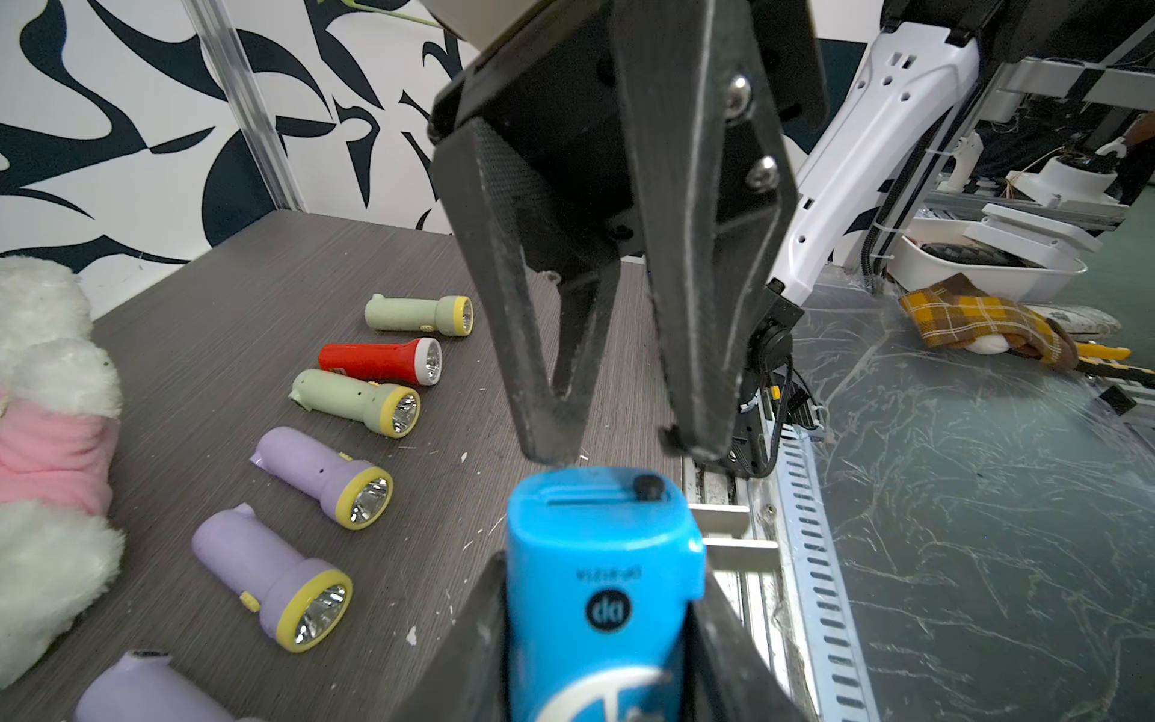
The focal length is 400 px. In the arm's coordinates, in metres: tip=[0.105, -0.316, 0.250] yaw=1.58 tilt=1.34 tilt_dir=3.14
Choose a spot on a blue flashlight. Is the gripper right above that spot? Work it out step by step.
Blue flashlight: pixel (600, 563)
Where the gripper would land: (589, 575)
Gap right in the picture ~ 0.000 m
Gap up in the picture ~ -0.010 m, after correcting for the viewing angle (in raw pixels, the point is above the landing spot)
Picture right, in the arm's axes = (cos(yaw), sin(yaw)) = (cos(1.58), sin(1.58)) = (-0.009, 1.000)
Picture up, in the arm's axes = (-sin(yaw), cos(yaw)) = (-1.000, -0.009)
Move = gap right * picture right + gap up * picture up = 0.000 * (-0.009, 1.000) + (-0.010) * (-1.000, -0.009) = (0.010, 0.000) m
Goal = tip + move = (0.105, -0.316) + (0.010, 0.000) = (0.115, -0.316) m
Length of the move = sqrt(0.010**2 + 0.000**2) = 0.010 m
Lined up (within 0.02 m)? 0.010 < 0.02, so yes
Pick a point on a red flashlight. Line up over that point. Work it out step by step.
Red flashlight: pixel (381, 361)
Where the gripper would land: (589, 575)
Gap right in the picture ~ -0.205 m
Gap up in the picture ~ 0.270 m
Picture right, in the arm's axes = (cos(yaw), sin(yaw)) = (cos(1.58), sin(1.58)) = (-0.009, 1.000)
Picture up, in the arm's axes = (-sin(yaw), cos(yaw)) = (-1.000, -0.009)
Move = gap right * picture right + gap up * picture up = -0.205 * (-0.009, 1.000) + 0.270 * (-1.000, -0.009) = (-0.268, -0.207) m
Goal = tip + move = (0.105, -0.316) + (-0.268, -0.207) = (-0.163, -0.523) m
Length of the move = sqrt((-0.268)**2 + (-0.207)**2) = 0.339 m
Lined up to begin with (within 0.02 m)? 0.339 >= 0.02, so no
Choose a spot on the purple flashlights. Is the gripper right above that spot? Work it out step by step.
Purple flashlights: pixel (325, 478)
Where the gripper would land: (589, 575)
Gap right in the picture ~ -0.203 m
Gap up in the picture ~ 0.145 m
Picture right, in the arm's axes = (cos(yaw), sin(yaw)) = (cos(1.58), sin(1.58)) = (-0.009, 1.000)
Picture up, in the arm's axes = (-sin(yaw), cos(yaw)) = (-1.000, -0.009)
Move = gap right * picture right + gap up * picture up = -0.203 * (-0.009, 1.000) + 0.145 * (-1.000, -0.009) = (-0.143, -0.204) m
Goal = tip + move = (0.105, -0.316) + (-0.143, -0.204) = (-0.038, -0.520) m
Length of the move = sqrt((-0.143)**2 + (-0.204)**2) = 0.249 m
Lined up (within 0.02 m)? 0.249 >= 0.02, so no
